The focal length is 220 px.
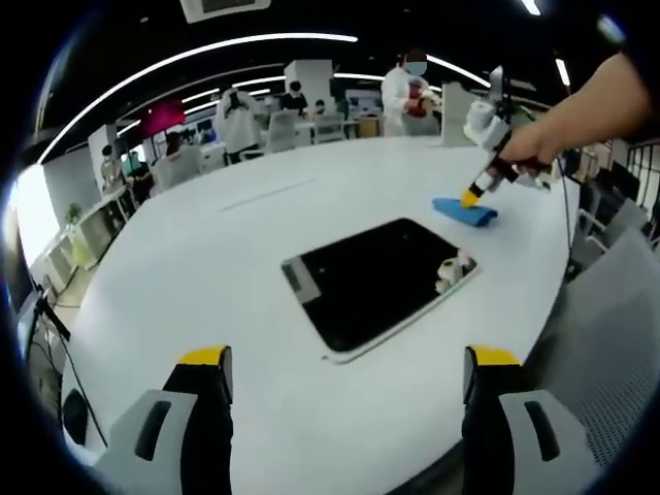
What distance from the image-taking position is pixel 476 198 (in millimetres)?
334

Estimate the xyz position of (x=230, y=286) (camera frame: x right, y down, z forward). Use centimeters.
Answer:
(-15.2, 4.7, 27.2)

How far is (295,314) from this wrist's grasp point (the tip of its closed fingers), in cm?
12.0

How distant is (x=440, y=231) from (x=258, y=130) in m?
2.33

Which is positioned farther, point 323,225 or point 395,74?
point 395,74

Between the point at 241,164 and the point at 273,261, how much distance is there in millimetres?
862

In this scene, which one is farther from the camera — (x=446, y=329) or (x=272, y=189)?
(x=272, y=189)

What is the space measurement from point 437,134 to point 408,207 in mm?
1570

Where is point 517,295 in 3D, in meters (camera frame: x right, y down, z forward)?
(0.235, 0.058, 0.218)

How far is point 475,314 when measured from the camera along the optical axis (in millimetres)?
209

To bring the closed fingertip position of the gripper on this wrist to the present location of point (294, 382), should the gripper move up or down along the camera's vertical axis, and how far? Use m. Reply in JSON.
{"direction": "down", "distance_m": 0.067}

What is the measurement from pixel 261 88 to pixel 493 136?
591.0 cm

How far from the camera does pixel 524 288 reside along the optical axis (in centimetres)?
22.4

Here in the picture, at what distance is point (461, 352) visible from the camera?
0.576 ft

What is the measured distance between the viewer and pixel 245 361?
0.603ft

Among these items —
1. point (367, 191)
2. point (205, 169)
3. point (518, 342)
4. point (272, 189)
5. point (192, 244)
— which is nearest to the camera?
point (518, 342)

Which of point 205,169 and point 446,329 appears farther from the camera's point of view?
point 205,169

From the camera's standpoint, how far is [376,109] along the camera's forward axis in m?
4.58

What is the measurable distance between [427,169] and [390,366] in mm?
644

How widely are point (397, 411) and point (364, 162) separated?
0.74 m

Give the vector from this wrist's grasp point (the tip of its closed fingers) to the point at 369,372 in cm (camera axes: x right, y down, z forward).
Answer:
(2.8, 5.7, 4.9)

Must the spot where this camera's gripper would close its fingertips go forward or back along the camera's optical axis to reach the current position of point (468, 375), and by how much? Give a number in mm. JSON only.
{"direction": "back", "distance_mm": 47}

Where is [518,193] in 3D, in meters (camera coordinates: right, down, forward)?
(0.558, -0.184, 0.503)

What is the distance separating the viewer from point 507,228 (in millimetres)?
345

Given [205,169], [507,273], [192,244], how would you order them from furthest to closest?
[205,169] > [192,244] > [507,273]

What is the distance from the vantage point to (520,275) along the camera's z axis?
0.24m

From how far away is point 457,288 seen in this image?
0.799 ft
